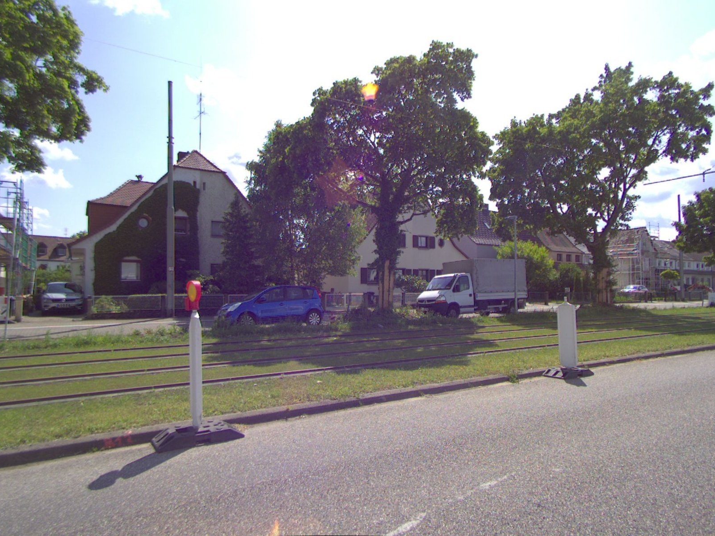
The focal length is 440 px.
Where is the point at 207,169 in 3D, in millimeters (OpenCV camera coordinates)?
(-9658, -6082, 27884)

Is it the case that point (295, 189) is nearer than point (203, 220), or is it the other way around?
point (295, 189)

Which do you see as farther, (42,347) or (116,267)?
(116,267)

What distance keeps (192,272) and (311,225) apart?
7.37m

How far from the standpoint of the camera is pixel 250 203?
2773 cm

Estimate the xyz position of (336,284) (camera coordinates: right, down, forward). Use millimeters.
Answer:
(-1666, 1221, 34550)

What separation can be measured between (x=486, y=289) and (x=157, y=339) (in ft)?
50.4

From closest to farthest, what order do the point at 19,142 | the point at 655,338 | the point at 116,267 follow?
the point at 655,338 < the point at 19,142 < the point at 116,267

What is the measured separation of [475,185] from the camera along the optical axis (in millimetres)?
20875

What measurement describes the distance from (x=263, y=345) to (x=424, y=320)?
8036 millimetres

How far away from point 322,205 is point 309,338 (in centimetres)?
701

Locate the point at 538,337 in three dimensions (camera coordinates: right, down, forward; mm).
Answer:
(5089, 1878, 12705)

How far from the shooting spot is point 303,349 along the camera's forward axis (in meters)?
10.1

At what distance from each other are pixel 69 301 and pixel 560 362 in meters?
22.3

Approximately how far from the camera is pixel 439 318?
1744 cm

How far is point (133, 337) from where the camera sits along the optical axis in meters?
11.4

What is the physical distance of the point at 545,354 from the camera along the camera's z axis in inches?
356

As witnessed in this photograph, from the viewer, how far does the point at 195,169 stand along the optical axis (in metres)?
27.4

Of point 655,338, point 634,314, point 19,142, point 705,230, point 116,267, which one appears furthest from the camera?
point 705,230

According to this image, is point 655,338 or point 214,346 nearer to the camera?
point 214,346

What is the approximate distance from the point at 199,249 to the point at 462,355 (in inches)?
872

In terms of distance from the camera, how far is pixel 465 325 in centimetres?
1603

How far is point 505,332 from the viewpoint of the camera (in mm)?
14099
